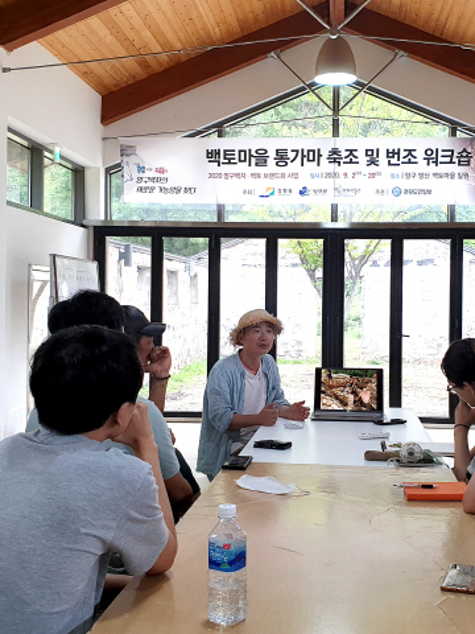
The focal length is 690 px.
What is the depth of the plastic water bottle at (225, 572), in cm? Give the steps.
Edges: (227, 503), (227, 626)
Actual size ≈ 25.9 cm
Apparent size = 626 − 503 = 123 px
Distance from the camera = focal length × actual size / apparent size = 690 × 25.9 / 123 = 145.3 cm
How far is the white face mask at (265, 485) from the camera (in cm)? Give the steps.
Edges: (236, 480), (295, 488)
Actual size ≈ 20.9 cm
Apparent size = √((295 − 236)² + (488 − 480)²) = 60 px
Distance from the camera = focal length × actual size / apparent size = 690 × 20.9 / 60 = 240.3 cm
